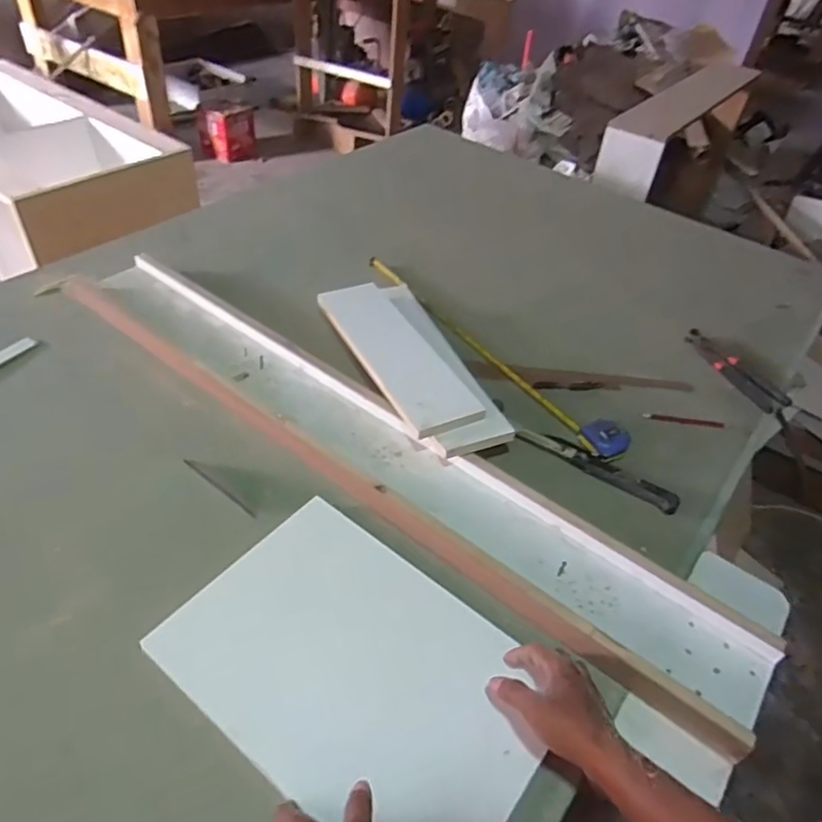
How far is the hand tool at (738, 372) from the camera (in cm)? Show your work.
Opposite edges: (686, 336), (783, 409)
Actual size across the view ≈ 22.2 cm
Size in the image = √((783 - 686)² + (409 - 336)²) = 121 px
Focal length ≈ 620 px
Distance from the camera = focal length · actual size / size in the image = 620 · 22.2 / 121 = 113.8 cm
